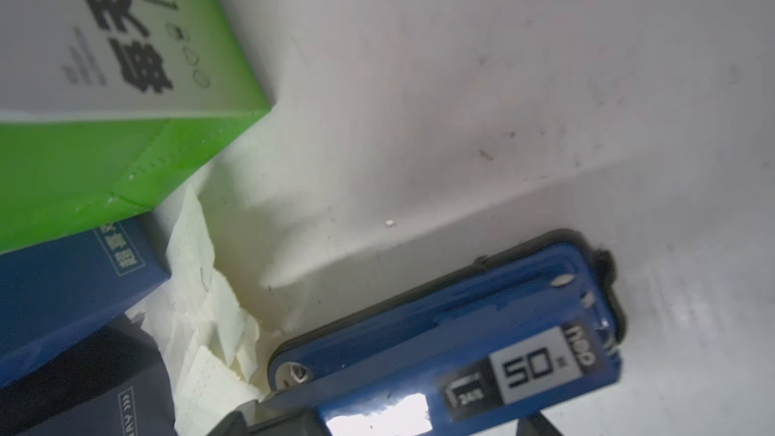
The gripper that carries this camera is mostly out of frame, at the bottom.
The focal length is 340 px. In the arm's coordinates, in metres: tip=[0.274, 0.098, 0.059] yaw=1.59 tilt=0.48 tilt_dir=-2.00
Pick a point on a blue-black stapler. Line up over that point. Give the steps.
Blue-black stapler: pixel (431, 379)
Where the gripper would land: (372, 421)
Offset right in the picture ≈ 0.014 m
Offset up in the picture ≈ 0.013 m
Picture right, in the arm's axes = (cos(yaw), sin(yaw)) = (cos(1.59), sin(1.59)) = (-0.019, 1.000)
Picture up, in the arm's axes = (-sin(yaw), cos(yaw)) = (-1.000, -0.019)
Move = offset right × picture right + offset up × picture up = 0.014 × (-0.019, 1.000) + 0.013 × (-1.000, -0.019) = (-0.013, 0.014) m
New position = tip + move = (0.274, 0.098) + (-0.013, 0.014) = (0.261, 0.112) m
Length of the move = √((-0.013)² + 0.014²) = 0.019 m
Lined up already (within 0.02 m)? 0.019 < 0.02, so yes
